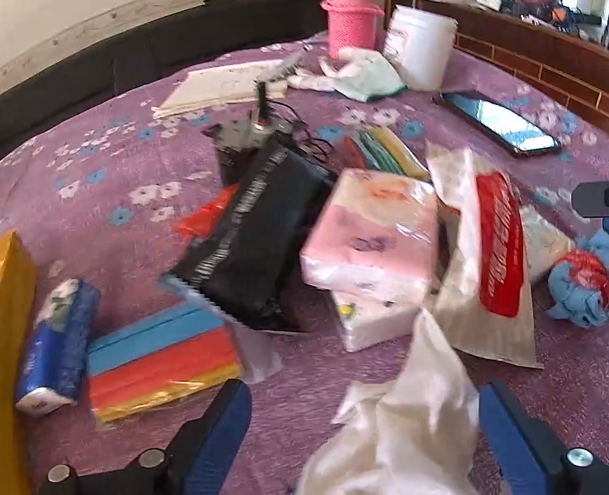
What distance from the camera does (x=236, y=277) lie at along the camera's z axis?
0.156 meters

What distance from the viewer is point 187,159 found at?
1.107 feet

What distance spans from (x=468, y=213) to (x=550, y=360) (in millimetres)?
90

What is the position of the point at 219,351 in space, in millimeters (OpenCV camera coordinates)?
(-41, 47, 159)

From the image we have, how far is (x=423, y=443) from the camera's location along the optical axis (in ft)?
0.332

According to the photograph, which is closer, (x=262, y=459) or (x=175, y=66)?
(x=262, y=459)

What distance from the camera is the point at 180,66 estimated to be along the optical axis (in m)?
1.288

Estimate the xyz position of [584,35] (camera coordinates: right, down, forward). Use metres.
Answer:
(0.742, -0.649, 0.648)

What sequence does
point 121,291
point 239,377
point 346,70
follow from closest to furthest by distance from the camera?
1. point 239,377
2. point 121,291
3. point 346,70

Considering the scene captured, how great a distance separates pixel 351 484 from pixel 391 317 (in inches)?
3.15

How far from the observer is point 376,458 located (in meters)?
0.101

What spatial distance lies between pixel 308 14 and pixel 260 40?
0.823 feet

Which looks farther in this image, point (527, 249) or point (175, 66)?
point (175, 66)

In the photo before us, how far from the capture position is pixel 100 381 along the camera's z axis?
0.490 feet

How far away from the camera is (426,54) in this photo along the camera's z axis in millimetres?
386

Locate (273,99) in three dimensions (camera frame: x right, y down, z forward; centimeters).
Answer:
(-4.6, -19.2, 43.9)

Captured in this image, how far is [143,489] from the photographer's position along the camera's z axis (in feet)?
0.194

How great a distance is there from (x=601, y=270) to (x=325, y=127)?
0.283 metres

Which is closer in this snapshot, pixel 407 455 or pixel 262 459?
pixel 407 455

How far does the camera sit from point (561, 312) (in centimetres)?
15.6

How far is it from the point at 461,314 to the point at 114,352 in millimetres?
170

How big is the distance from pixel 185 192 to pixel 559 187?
329 millimetres

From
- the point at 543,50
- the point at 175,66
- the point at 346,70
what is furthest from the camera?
the point at 175,66
